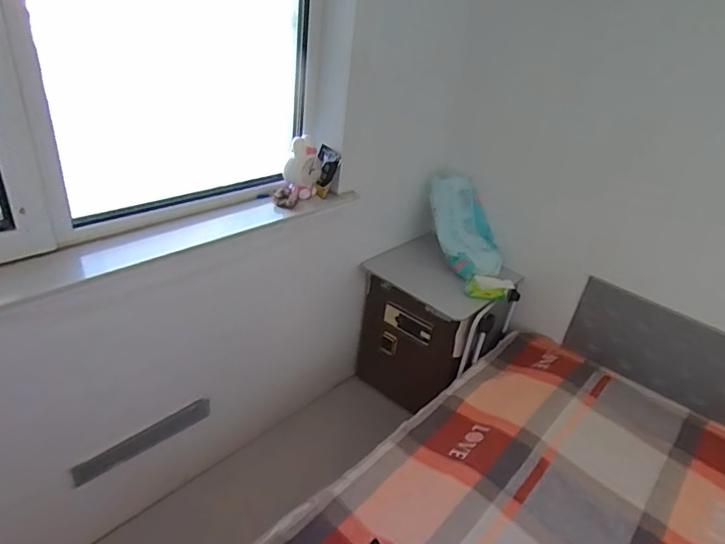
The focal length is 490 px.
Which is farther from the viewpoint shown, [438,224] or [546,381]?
[438,224]

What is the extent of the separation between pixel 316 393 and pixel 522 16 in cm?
152.5

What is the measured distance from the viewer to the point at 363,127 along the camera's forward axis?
1548 mm

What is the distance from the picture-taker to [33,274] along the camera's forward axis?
107.9 centimetres

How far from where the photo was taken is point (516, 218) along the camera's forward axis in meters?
1.912

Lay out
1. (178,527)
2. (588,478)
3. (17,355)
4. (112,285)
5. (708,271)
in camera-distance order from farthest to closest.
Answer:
1. (708,271)
2. (178,527)
3. (588,478)
4. (112,285)
5. (17,355)

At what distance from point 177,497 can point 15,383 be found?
2.352 feet

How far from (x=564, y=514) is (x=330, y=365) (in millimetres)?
960

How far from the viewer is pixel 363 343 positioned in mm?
2007

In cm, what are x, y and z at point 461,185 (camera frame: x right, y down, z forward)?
(38.2, -33.4, 187.7)

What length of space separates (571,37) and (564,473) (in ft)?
4.615

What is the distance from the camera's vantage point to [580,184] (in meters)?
1.838

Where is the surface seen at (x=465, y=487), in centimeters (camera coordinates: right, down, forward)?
(26.8, 55.8, 126.4)

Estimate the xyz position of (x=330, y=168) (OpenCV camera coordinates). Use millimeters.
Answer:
(-103, -328, 1550)

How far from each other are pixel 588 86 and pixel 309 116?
39.56 inches

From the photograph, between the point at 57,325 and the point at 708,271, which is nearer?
the point at 57,325

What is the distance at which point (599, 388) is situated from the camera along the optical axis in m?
1.626

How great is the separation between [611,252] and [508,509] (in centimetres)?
109.6

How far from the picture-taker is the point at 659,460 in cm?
143.1

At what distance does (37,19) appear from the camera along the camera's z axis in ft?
3.151

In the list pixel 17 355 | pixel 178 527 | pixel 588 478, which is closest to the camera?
pixel 17 355

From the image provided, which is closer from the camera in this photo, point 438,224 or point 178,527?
point 178,527

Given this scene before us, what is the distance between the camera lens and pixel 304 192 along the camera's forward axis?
1.493 metres
